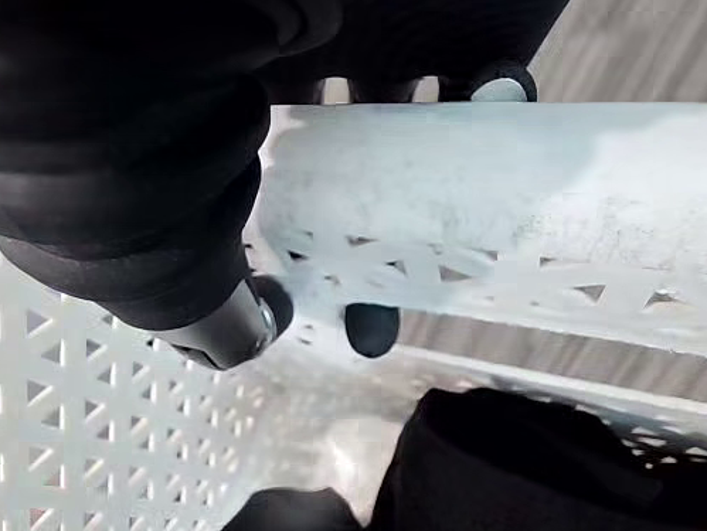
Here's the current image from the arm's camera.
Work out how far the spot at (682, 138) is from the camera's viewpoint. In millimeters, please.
approx. 62 mm

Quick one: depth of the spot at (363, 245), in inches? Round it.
approx. 4 in

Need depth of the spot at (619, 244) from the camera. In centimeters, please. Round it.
approx. 7 cm

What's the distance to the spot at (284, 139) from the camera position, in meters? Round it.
approx. 0.09 m

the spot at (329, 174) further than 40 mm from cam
yes

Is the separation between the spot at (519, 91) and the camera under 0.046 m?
no

